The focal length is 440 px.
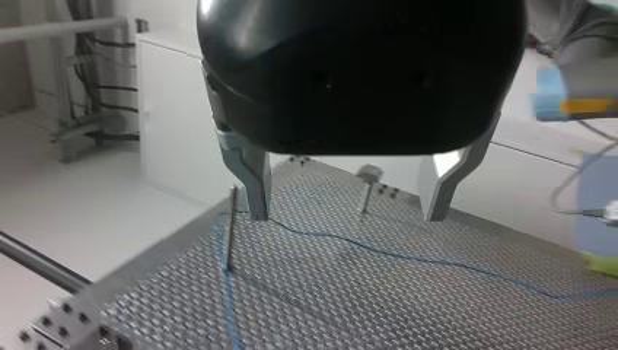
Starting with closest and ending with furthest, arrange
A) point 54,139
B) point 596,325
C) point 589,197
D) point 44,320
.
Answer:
point 44,320, point 596,325, point 589,197, point 54,139

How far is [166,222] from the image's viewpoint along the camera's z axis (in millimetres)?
1913

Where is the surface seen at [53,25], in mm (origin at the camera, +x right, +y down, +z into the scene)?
(-1064, -667, 1810)

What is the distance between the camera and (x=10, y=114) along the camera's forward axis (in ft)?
8.44

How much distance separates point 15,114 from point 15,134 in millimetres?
287

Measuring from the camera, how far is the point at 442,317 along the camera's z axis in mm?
704

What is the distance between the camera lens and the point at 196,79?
1.78 meters

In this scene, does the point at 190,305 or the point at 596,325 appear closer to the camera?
the point at 190,305

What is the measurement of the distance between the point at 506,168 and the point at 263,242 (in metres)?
0.91

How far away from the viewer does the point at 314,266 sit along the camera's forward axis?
0.76 m

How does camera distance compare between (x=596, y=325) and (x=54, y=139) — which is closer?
(x=596, y=325)

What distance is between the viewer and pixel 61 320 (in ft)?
1.92

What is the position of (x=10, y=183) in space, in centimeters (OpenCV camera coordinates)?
(-135.8, -2.6, 198.7)

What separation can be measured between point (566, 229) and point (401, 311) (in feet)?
3.00

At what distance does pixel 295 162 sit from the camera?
1101 mm

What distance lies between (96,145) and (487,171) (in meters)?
1.98

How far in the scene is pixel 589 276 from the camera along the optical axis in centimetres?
86.8

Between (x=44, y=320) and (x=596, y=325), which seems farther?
(x=596, y=325)

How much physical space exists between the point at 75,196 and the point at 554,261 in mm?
1887

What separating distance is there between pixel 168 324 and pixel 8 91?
255.9 cm

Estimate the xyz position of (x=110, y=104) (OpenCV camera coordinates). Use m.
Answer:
(-1.052, -0.436, 2.293)

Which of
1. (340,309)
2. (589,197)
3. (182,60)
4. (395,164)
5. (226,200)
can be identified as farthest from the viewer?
(182,60)

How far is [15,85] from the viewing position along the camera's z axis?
253.6 centimetres
